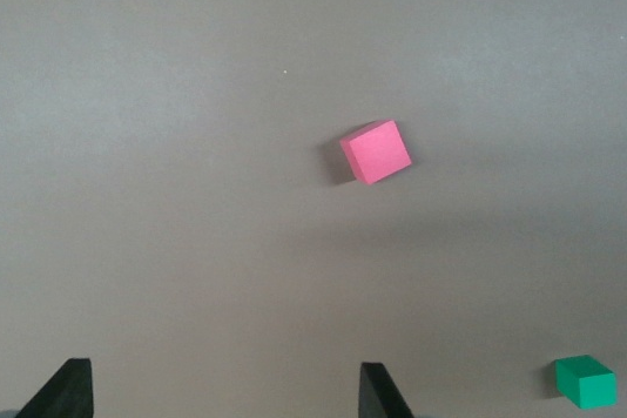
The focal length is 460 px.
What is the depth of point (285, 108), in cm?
59.6
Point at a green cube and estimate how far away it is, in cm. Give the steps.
Location: (586, 381)
Endpoints: (584, 355), (588, 407)
Span in the image = sqrt((588 - 584)^2 + (407 - 355)^2) = 52 px
Physical span ≈ 7.2 cm
Depth = focal length * physical span / span in the image = 460 * 7.2 / 52 = 63.7 cm
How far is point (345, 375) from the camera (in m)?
0.67
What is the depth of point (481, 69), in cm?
58.7
